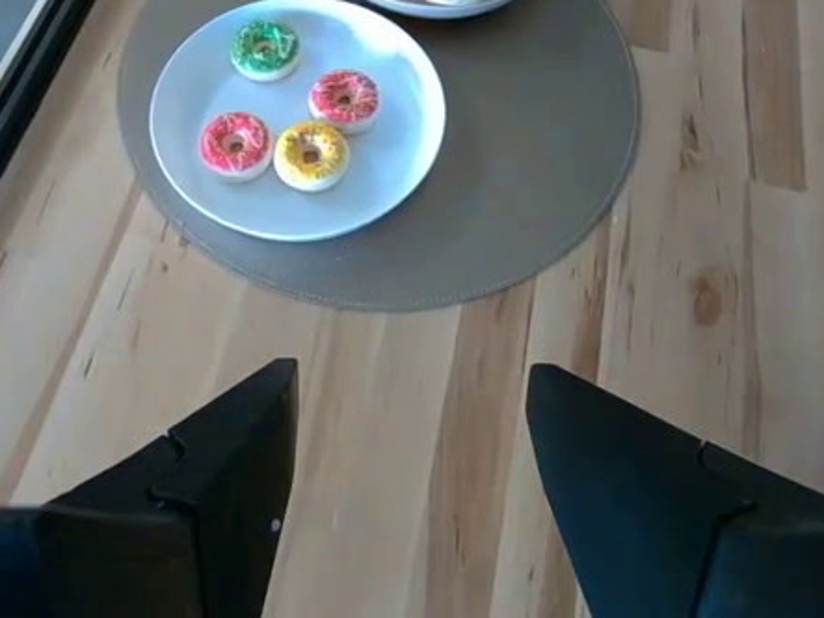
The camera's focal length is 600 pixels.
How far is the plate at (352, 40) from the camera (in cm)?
41.3
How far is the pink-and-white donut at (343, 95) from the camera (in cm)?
41.7
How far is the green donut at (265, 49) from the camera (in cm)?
43.4
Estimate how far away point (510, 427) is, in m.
0.364
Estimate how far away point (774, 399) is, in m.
0.375
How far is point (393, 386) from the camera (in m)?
0.372
